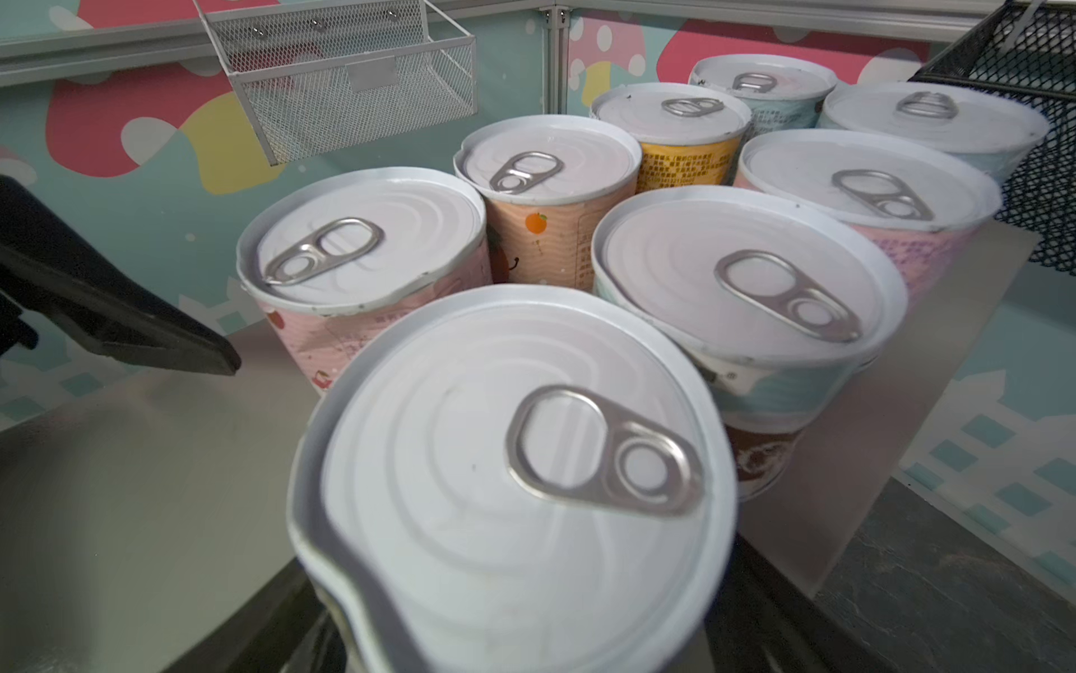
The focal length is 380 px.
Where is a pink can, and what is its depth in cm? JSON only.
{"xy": [917, 199], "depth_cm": 11.7}
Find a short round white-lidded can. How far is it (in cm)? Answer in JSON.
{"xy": [513, 489], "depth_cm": 6.4}
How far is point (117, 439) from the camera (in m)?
0.140
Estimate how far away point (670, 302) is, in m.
0.092
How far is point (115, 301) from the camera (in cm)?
11.5
